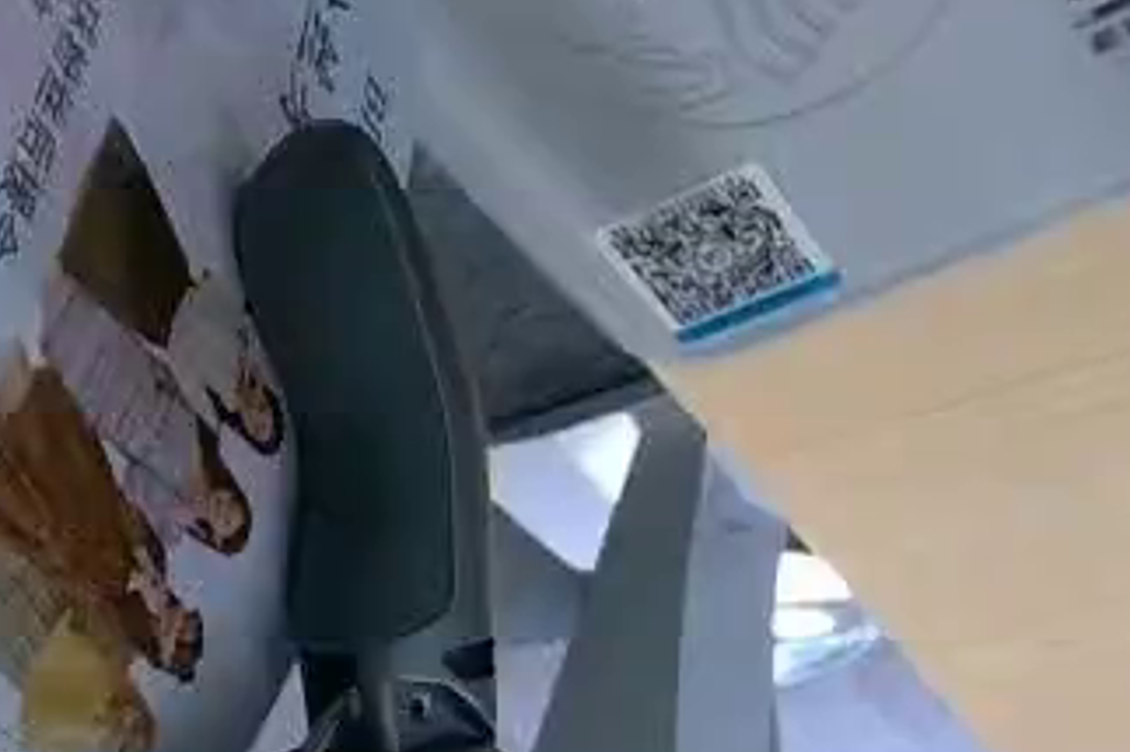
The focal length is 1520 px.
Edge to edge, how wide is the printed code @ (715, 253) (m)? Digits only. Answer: 0.020
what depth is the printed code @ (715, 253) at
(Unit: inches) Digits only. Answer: 7.1
